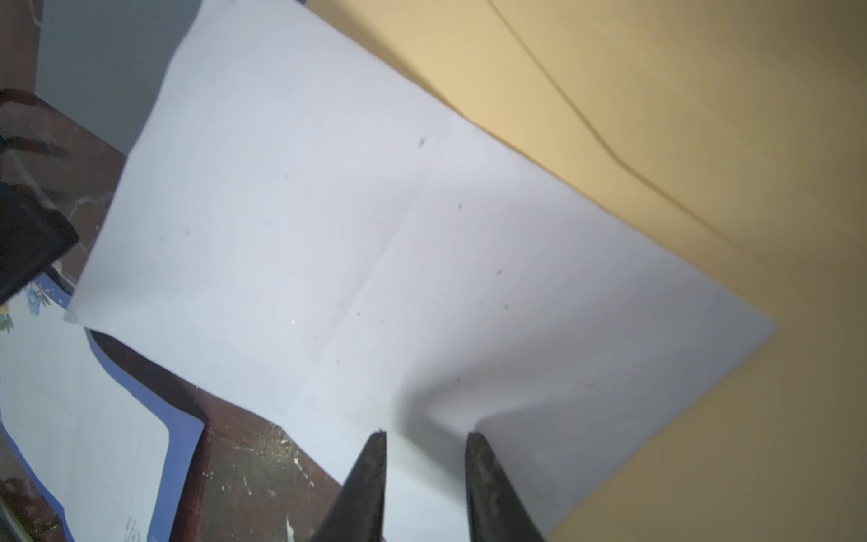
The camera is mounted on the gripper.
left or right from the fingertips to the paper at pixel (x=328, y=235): left
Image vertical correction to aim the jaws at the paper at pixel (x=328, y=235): up
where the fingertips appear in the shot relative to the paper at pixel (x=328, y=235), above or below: below
